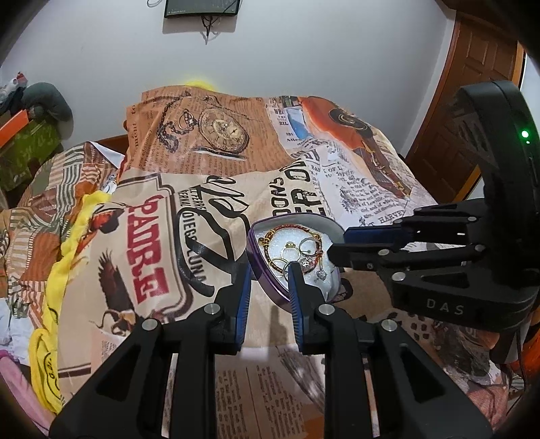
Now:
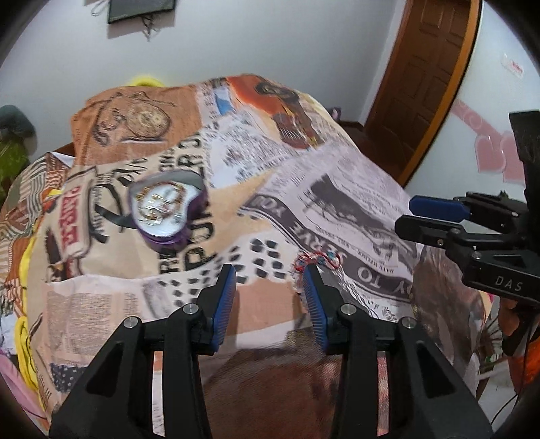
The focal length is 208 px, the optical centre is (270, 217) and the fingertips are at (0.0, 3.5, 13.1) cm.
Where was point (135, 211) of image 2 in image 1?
[263, 261]
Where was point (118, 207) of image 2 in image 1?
[226, 247]
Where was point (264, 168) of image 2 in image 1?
[385, 219]
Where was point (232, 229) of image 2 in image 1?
[374, 289]
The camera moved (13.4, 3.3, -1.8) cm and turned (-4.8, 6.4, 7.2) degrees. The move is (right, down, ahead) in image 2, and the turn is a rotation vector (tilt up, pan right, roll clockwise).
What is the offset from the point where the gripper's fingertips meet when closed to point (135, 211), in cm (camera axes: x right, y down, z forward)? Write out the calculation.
Match in image 1: (263, 261)
Lens distortion: too large to triangulate
Depth ~ 20.3 cm
Right of the camera ~ -15.7 cm
Down from the camera ~ -0.6 cm
From the fingertips = (right, down, depth) - fingertips = (-15.7, -0.6, 20.3) - (0.0, 3.5, 13.1) = (-15.7, -4.1, 7.2) cm
Would closing now pinch that exact spot? no
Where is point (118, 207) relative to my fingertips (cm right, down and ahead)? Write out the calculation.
Match in image 1: (226, 247)
Lens distortion: too large to triangulate
Depth ~ 21.7 cm
Right of the camera ~ -19.8 cm
Down from the camera ~ -1.3 cm
From the fingertips = (right, down, depth) - fingertips = (-19.8, -1.3, 21.7) - (0.0, 3.5, 13.1) = (-19.8, -4.8, 8.6) cm
Would closing now pinch that exact spot? no
